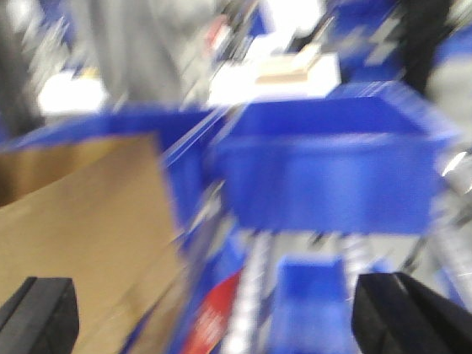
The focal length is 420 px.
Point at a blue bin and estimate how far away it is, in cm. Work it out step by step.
Position in the image: (340, 163)
Edges: (211, 158), (436, 158)
Apparent span = 436 - 211 = 225 px
True span: about 34.6 cm
Distance from the camera = focal length * true span / apparent span = 420 * 34.6 / 225 = 64.6 cm
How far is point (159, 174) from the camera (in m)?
0.504
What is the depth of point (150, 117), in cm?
90.5
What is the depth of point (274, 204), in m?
0.698
